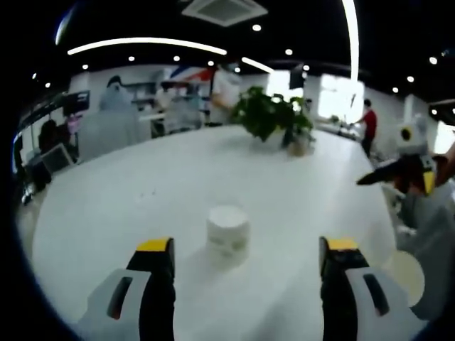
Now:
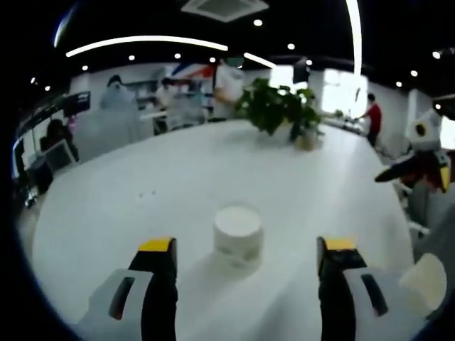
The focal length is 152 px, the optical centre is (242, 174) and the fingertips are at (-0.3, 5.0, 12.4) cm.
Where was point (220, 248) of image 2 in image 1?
[215, 246]
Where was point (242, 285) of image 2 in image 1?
[235, 281]
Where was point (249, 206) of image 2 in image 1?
[242, 208]
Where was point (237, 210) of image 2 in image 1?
[230, 211]
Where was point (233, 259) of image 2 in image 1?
[227, 257]
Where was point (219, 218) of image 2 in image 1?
[213, 217]
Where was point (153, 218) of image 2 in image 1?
[152, 217]
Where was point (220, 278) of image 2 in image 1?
[215, 273]
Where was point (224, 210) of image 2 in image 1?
[217, 210]
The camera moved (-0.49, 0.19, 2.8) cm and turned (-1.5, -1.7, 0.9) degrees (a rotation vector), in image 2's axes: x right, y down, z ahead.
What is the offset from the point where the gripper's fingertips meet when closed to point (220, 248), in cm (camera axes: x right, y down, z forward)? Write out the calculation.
Match in image 1: (215, 246)
Lens distortion: too large to triangulate
Depth ≈ 14.8 cm
Right of the camera ≈ -2.4 cm
Down from the camera ≈ 7.9 cm
Offset = (right, down, depth) - fingertips = (-2.4, 7.9, 14.8) - (-0.3, 5.0, 12.4) = (-2.1, 2.9, 2.4) cm
Between the fingers? no
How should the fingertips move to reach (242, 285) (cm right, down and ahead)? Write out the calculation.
Match in image 1: (235, 281)
Lens distortion: too large to triangulate
Depth ≈ 15.4 cm
Right of the camera ≈ 0.0 cm
Down from the camera ≈ 14.1 cm
Offset = (right, down, depth) - fingertips = (0.0, 14.1, 15.4) - (-0.3, 5.0, 12.4) = (0.3, 9.1, 3.0) cm
Between the fingers? no
